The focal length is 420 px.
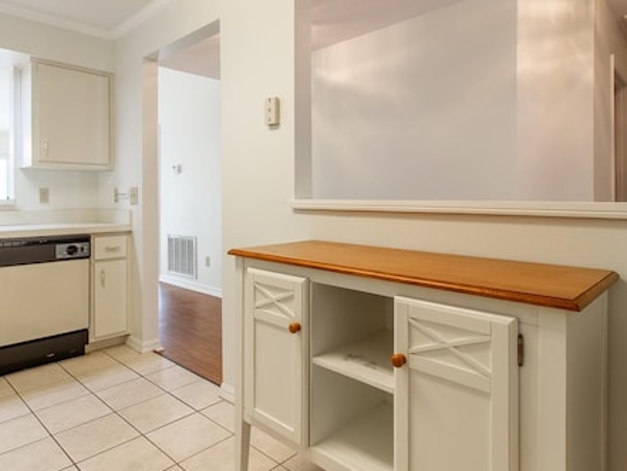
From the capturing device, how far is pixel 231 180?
2233 mm

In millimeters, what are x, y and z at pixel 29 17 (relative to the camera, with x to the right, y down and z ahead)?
(-1961, -1500, 2580)

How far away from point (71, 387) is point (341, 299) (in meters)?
1.81

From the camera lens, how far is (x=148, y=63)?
281cm

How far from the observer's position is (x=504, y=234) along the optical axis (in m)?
1.38

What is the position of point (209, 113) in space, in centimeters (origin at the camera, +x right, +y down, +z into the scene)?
(-117, -137, 448)

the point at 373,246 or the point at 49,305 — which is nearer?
the point at 373,246

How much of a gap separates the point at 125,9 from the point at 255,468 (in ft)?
9.40

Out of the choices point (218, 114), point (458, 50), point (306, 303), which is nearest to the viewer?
point (306, 303)

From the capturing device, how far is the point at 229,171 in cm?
223

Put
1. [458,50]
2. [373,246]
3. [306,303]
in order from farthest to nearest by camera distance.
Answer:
[458,50], [373,246], [306,303]

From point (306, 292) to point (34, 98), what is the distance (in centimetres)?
260

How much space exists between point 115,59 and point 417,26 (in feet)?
7.70

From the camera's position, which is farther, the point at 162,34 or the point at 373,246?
the point at 162,34

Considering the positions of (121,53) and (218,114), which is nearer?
(121,53)

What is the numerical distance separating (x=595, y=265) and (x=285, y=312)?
89 cm

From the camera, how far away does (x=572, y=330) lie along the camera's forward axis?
3.08 feet

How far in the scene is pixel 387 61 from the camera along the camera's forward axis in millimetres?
3375

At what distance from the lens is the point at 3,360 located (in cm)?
238

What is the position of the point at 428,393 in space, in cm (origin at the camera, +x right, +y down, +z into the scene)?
(27, 38, 108)

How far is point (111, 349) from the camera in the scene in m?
2.93

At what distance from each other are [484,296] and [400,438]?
445 mm

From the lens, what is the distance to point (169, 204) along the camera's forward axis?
513 centimetres
